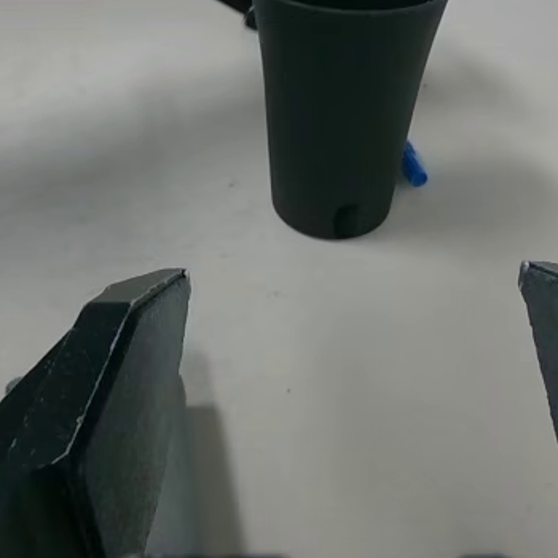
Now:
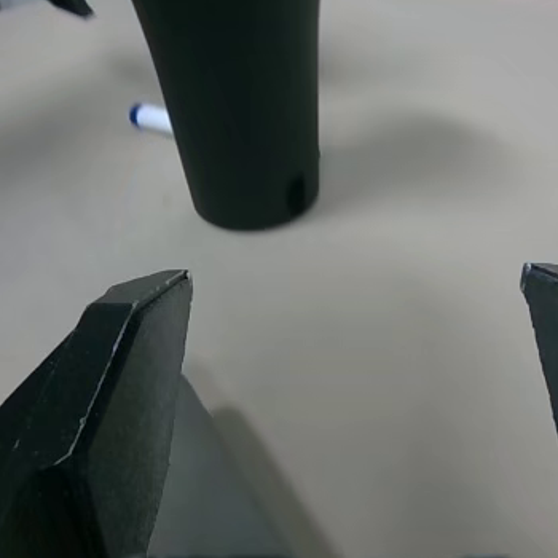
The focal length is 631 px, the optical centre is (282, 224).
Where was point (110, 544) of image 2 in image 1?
on the gripper
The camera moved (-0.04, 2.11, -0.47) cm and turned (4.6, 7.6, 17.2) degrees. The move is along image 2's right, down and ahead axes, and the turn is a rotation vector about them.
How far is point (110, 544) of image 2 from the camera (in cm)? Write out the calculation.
Same point in image 1: it moves with the camera, so can't triangulate
Depth ≈ 6.6 cm
